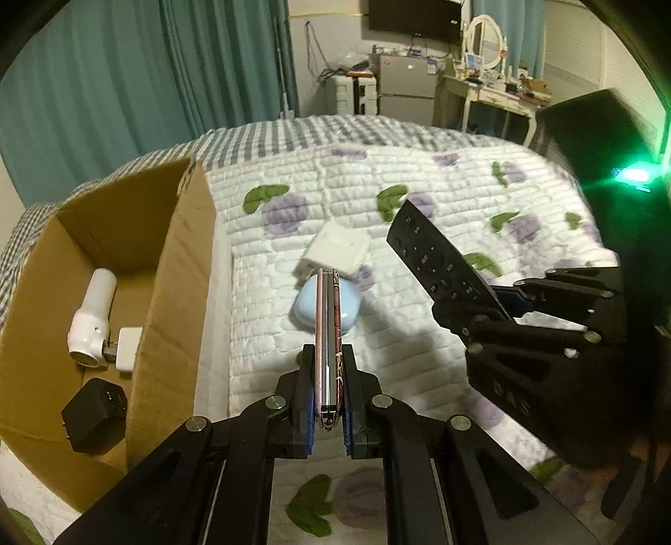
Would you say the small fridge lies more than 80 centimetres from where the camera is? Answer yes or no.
Yes

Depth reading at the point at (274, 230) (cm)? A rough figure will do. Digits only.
25

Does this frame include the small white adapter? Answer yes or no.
Yes

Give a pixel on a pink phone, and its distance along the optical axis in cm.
(327, 335), 10 centimetres

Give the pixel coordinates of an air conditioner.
No air conditioner visible

